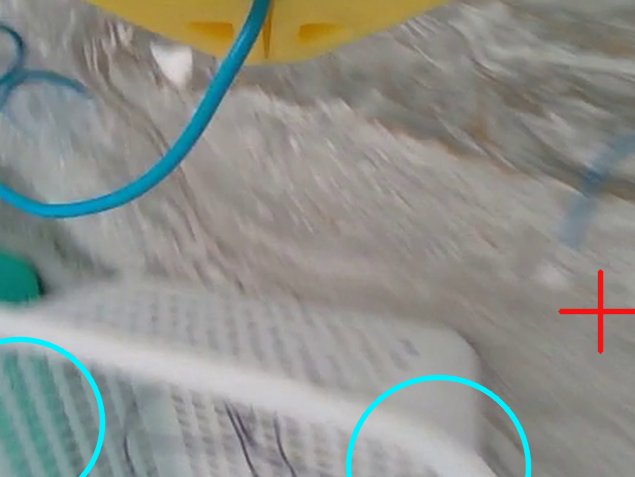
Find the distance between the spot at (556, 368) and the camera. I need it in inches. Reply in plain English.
The distance between the lens and the spot at (556, 368) is 10.8 in.
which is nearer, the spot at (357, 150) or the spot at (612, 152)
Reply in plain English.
Looking at the spot at (357, 150) and the spot at (612, 152), what sits nearer the lens is the spot at (612, 152).
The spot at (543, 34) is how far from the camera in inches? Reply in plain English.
Seen from the camera, the spot at (543, 34) lies at a depth of 8.7 in.
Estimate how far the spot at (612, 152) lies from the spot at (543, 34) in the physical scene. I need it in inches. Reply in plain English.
Straight-line distance, the spot at (543, 34) to the spot at (612, 152): 1.8 in.
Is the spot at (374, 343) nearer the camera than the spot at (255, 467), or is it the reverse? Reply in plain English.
Out of the spot at (374, 343) and the spot at (255, 467), closest to the camera is the spot at (374, 343).
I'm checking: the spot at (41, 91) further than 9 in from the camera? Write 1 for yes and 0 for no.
1
